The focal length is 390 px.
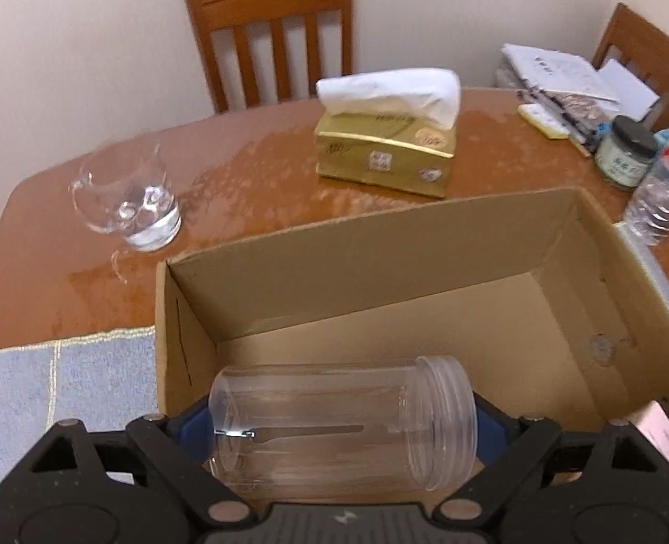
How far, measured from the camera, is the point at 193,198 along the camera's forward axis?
0.387 meters

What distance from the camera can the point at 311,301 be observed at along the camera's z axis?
270mm

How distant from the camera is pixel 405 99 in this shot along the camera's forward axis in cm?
32.6

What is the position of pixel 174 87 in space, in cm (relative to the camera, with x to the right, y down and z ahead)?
(-41.6, -48.5, 88.4)

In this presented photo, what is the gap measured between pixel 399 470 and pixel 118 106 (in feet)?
3.565

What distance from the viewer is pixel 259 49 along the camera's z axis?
84.1 centimetres

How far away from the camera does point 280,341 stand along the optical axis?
0.286 metres

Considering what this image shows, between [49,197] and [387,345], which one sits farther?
[49,197]

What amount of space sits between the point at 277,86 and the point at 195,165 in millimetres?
616

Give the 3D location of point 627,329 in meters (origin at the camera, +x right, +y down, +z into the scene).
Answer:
(0.205, 0.036, 0.217)

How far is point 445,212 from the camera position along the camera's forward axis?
0.232 metres

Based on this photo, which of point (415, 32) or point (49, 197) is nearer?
point (49, 197)

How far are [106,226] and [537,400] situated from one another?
1.342ft

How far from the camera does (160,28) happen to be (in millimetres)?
743

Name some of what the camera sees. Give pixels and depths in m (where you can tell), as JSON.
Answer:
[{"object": "wooden table", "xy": [255, 158], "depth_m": 0.421}, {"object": "glass mug", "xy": [130, 206]}, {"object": "clear plastic jar", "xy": [342, 423]}, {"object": "open cardboard box", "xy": [403, 243], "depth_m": 0.246}]

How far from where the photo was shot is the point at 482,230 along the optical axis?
25.5cm

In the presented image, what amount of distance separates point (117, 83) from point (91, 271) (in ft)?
2.478

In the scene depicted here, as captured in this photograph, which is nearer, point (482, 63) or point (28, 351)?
point (28, 351)
